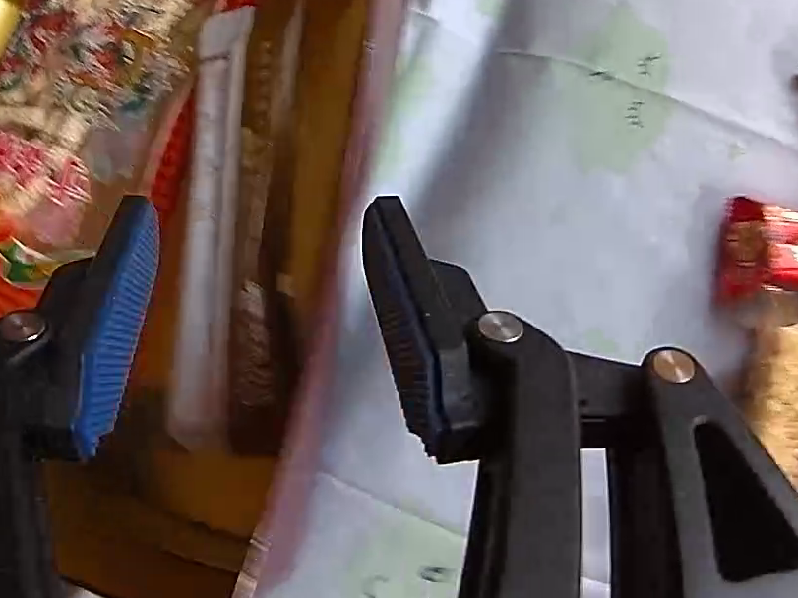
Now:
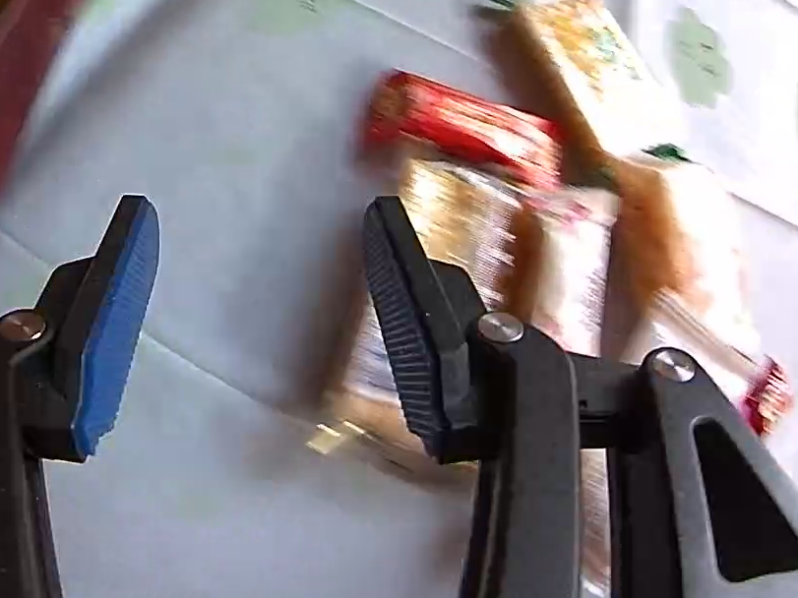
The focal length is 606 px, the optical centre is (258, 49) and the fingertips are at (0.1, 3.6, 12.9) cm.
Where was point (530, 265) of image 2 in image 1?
out of view
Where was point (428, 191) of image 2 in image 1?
[794, 356]
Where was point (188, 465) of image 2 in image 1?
out of view
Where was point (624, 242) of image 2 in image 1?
out of view
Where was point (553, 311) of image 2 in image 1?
out of view
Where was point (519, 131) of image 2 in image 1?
out of view
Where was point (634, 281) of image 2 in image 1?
out of view
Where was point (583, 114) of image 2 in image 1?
out of view
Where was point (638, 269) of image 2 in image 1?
out of view
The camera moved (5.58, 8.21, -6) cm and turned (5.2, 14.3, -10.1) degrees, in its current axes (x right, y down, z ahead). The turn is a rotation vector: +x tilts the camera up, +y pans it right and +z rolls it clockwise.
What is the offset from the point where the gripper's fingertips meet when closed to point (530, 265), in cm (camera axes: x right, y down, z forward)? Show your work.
Match in image 1: out of view, so can't triangulate
Depth by eye ≈ 17.3 cm
Right of the camera ≈ 8.8 cm
Down from the camera ≈ 7.0 cm
From the fingertips = (right, down, depth) - fingertips = (8.8, 7.0, 17.3) - (0.1, 3.6, 12.9) = (8.7, 3.4, 4.4) cm
Would closing now pinch that exact spot? no
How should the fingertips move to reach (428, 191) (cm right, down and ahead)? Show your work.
Match in image 1: (794, 356)
Lens distortion: too large to triangulate
Depth by eye ≈ 19.7 cm
Right of the camera ≈ 5.8 cm
Down from the camera ≈ 4.8 cm
From the fingertips = (right, down, depth) - fingertips = (5.8, 4.8, 19.7) - (0.1, 3.6, 12.9) = (5.7, 1.2, 6.8) cm
Would closing now pinch that exact spot? no
